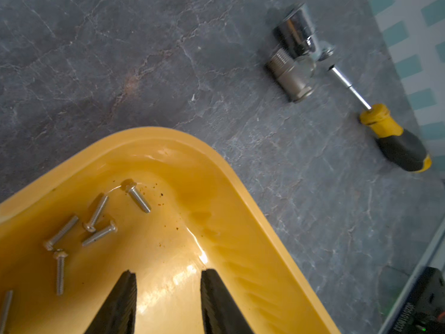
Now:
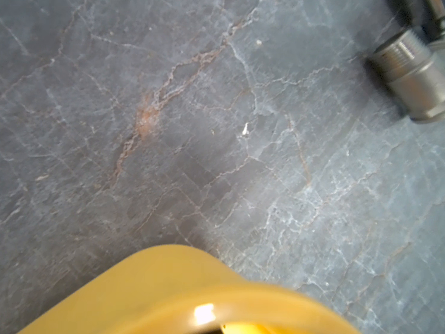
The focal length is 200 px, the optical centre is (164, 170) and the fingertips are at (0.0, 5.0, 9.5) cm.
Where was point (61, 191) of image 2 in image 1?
[75, 123]
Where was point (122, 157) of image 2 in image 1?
[115, 105]
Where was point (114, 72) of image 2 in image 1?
[110, 54]
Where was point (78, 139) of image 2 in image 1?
[87, 91]
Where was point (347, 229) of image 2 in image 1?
[261, 166]
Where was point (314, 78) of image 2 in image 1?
[234, 72]
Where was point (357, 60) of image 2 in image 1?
[259, 65]
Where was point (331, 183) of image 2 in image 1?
[249, 136]
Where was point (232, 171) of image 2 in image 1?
[186, 122]
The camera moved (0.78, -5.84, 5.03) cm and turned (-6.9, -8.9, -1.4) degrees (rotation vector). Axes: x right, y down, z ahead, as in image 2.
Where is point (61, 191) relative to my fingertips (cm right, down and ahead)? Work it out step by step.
Same point in image 1: (75, 123)
Lens distortion: small
With the camera's turn undone = (75, 123) rotated by (6.9, 8.9, 1.4) degrees = (109, 98)
Disparity in y = 98 - 191 = -93 px
Pixels from centre = 98 - 170 = -72 px
Depth = (focal length · move down - pixels from centre · move ahead) / disparity = (200 · (-5.84) - (-72) · 5.03) / (-93) = (-1168 - (-362.16)) / (-93) = -805.84 / (-93) = 8.7 cm
Right of the camera = (x - centre x) · depth / focal length = (61 - 164) · 8.7 / 200 = -4.5 cm
Down from the camera = (y - centre y) · depth / focal length = (191 - 170) · 8.7 / 200 = 0.9 cm
Offset = (right, down, depth) - fingertips = (-4.5, 0.9, 8.7) - (0.0, 5.0, 9.5) = (-4.5, -4.1, -0.8) cm
Between the fingers? no
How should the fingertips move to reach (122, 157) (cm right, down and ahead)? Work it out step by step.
Same point in image 1: (115, 105)
Lens distortion: small, but non-square pixels can throw off triangulation
Depth by eye ≈ 9.8 cm
Right of the camera = (x - centre x) · depth / focal length = (122 - 164) · 9.8 / 200 = -2.1 cm
Down from the camera = (y - centre y) · depth / focal length = (157 - 170) · 9.8 / 200 = -0.6 cm
Offset = (right, down, depth) - fingertips = (-2.1, -0.6, 9.8) - (0.0, 5.0, 9.5) = (-2.1, -5.6, 0.3) cm
Between the fingers? no
